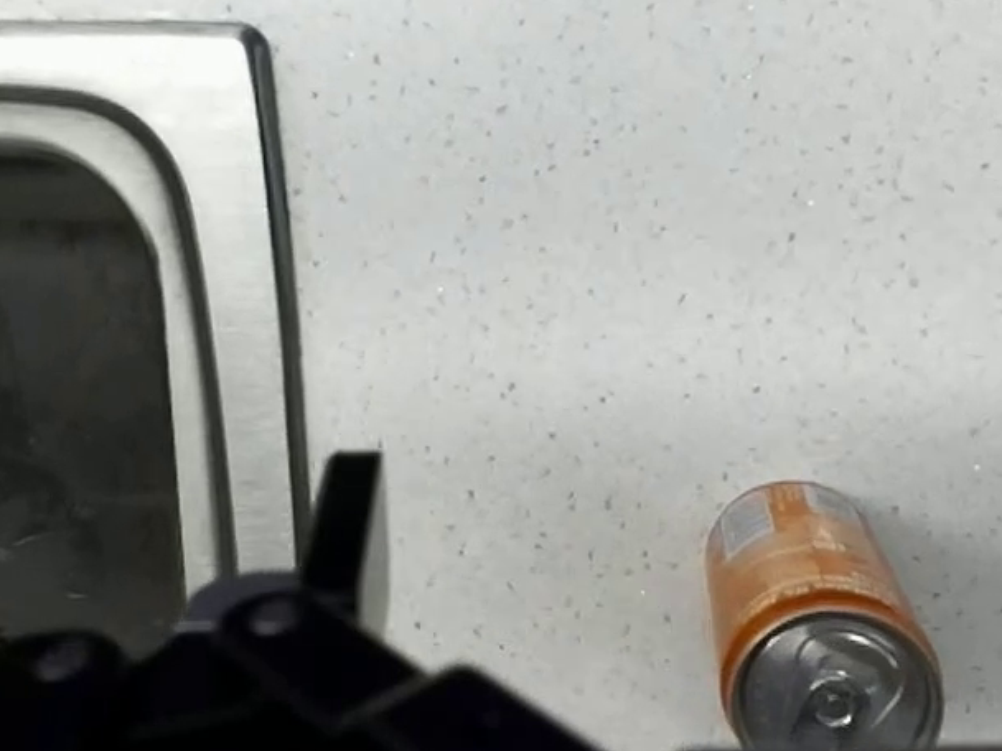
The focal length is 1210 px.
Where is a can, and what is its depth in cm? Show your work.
Position in the image: (828, 662)
Endpoints: (714, 632), (909, 606)
Size in pixels = √((909 − 714)² + (632 − 606)²) = 197 px
Physical size ≈ 5.1 cm
Distance = focal length × physical size / size in pixels = 1210 × 5.1 / 197 = 31.3 cm
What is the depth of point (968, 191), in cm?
38.0
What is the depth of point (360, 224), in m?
0.409
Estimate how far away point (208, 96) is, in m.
0.402
